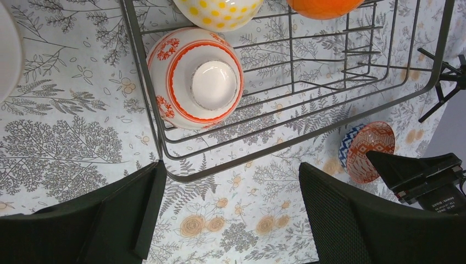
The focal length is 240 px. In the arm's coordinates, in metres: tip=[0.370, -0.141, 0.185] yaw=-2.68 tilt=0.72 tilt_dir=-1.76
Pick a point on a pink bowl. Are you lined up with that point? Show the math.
Pink bowl: at (374, 138)
Spot straight below the gripper: (180, 122)
Gap right in the image: about 0.372 m
Gap up in the image: about -0.083 m
Image right, in the arm's axes = (cos(yaw), sin(yaw)) = (cos(-2.68), sin(-2.68)) = (-0.895, -0.445)
Image up, in the arm's axes = (-sin(yaw), cos(yaw)) = (0.445, -0.895)
Move = gap right * image right + gap up * image up = 0.372 * (-0.895, -0.445) + (-0.083) * (0.445, -0.895) = (-0.370, -0.091) m
Goal = tip + move = (0.370, -0.141) + (-0.370, -0.091) = (0.000, -0.232) m
Distance to move = sqrt((-0.370)^2 + (-0.091)^2) = 0.381 m
Lined up (within 0.02 m)? 0.381 >= 0.02, so no
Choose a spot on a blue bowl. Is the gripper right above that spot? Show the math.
Blue bowl: at (350, 136)
Spot straight below the gripper: (180, 122)
Gap right in the image: about 0.313 m
Gap up in the image: about -0.071 m
Image right, in the arm's axes = (cos(yaw), sin(yaw)) = (cos(-2.68), sin(-2.68)) = (-0.895, -0.445)
Image up, in the arm's axes = (-sin(yaw), cos(yaw)) = (0.445, -0.895)
Move = gap right * image right + gap up * image up = 0.313 * (-0.895, -0.445) + (-0.071) * (0.445, -0.895) = (-0.312, -0.076) m
Goal = tip + move = (0.370, -0.141) + (-0.312, -0.076) = (0.058, -0.217) m
Distance to move = sqrt((-0.312)^2 + (-0.076)^2) = 0.321 m
Lined up (within 0.02 m)? 0.321 >= 0.02, so no
